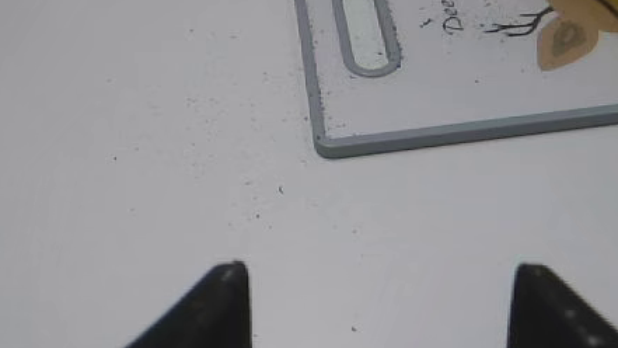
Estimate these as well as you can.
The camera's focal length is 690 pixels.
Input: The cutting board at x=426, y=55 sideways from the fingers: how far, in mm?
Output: right by 37
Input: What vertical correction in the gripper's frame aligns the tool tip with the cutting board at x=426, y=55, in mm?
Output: down by 44
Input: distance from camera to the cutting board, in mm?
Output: 476
